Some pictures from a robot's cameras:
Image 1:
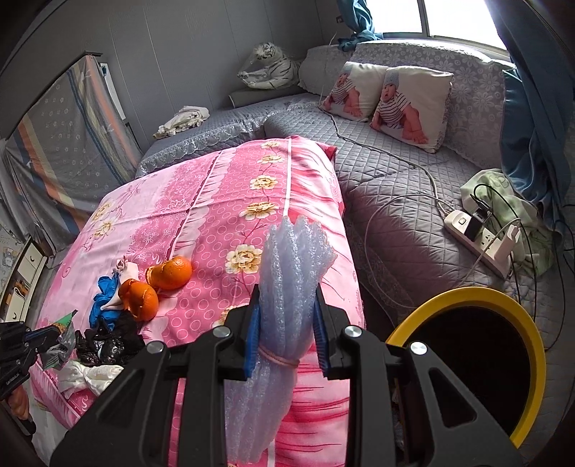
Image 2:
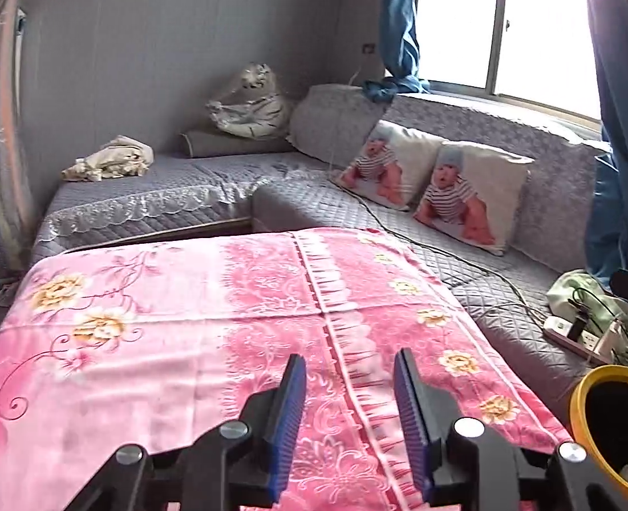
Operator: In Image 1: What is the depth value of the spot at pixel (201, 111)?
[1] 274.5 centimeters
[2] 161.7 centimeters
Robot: [2]
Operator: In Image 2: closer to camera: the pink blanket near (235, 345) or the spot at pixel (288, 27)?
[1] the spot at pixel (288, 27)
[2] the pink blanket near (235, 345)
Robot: [2]
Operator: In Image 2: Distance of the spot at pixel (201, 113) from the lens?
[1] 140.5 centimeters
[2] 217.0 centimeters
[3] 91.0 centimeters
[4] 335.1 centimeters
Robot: [2]
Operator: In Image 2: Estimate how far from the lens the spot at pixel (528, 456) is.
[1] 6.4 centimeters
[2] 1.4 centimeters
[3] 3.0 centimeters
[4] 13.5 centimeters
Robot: [1]
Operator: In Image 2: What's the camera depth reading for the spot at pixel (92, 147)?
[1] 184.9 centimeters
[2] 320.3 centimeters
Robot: [1]
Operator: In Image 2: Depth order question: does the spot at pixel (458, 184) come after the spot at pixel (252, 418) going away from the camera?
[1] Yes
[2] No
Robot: [1]
